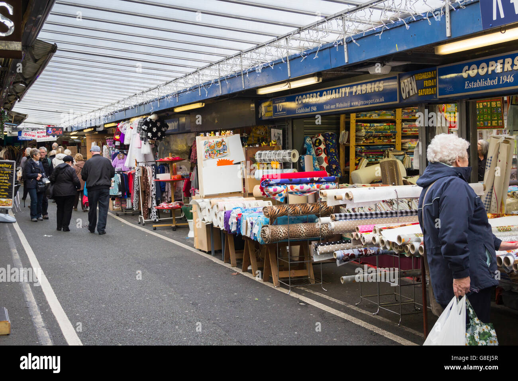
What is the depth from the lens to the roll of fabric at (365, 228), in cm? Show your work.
Edges: (356, 229), (373, 227)
Real size across the line of sight ~ 18.1 cm
Apparent size = sqrt((373 - 356)**2 + (229 - 227)**2) = 17 px
Focal length ~ 530 px
Depth = focal length * real size / apparent size = 530 * 18.1 / 17 = 564.3 cm
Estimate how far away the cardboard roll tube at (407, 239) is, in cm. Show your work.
Edges: (396, 240), (422, 236)
Real size across the line of sight ~ 22.4 cm
Apparent size = sqrt((422 - 396)**2 + (240 - 236)**2) = 26 px
Depth = focal length * real size / apparent size = 530 * 22.4 / 26 = 456.6 cm
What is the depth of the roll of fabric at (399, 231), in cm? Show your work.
Edges: (382, 237), (421, 230)
Real size across the line of sight ~ 35.3 cm
Apparent size = sqrt((421 - 382)**2 + (237 - 230)**2) = 40 px
Depth = focal length * real size / apparent size = 530 * 35.3 / 40 = 467.7 cm
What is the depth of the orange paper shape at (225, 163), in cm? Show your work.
Edges: (216, 163), (233, 161)
Real size across the line of sight ~ 31.4 cm
Apparent size = sqrt((233 - 216)**2 + (163 - 161)**2) = 17 px
Depth = focal length * real size / apparent size = 530 * 31.4 / 17 = 978.9 cm
